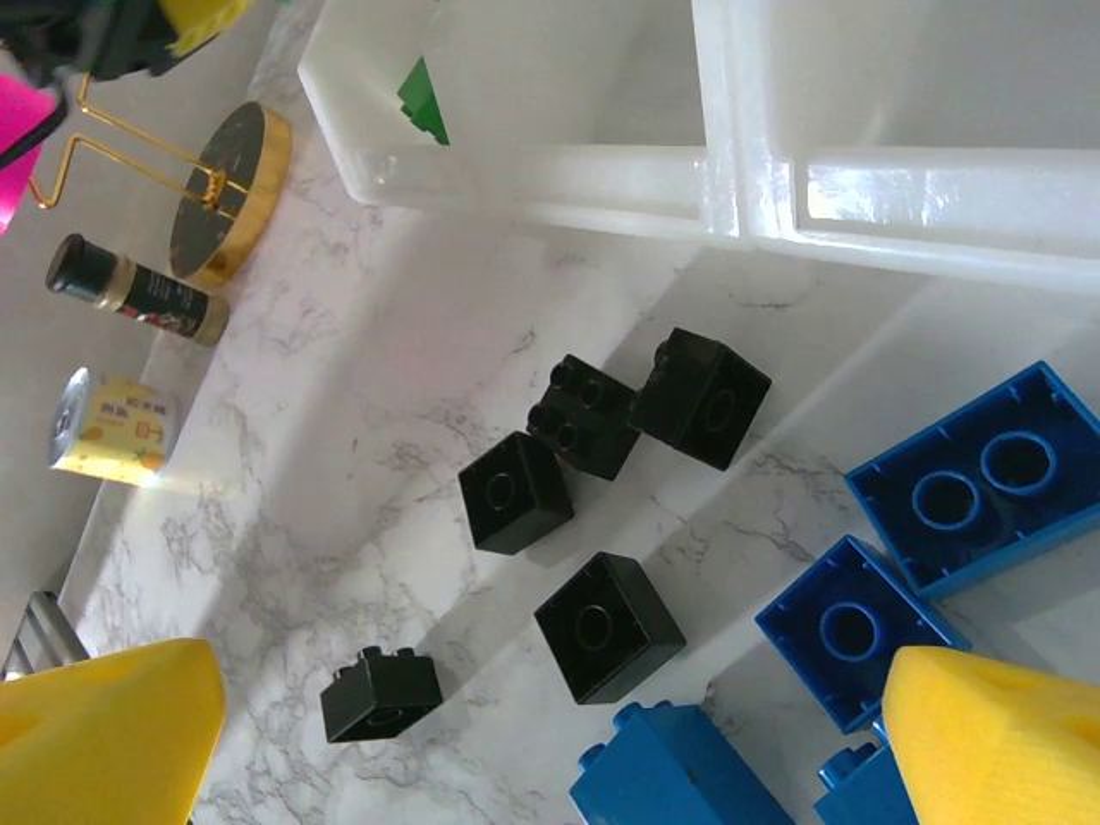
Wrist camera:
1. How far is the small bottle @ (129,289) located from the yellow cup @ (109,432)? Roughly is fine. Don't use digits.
Ten centimetres
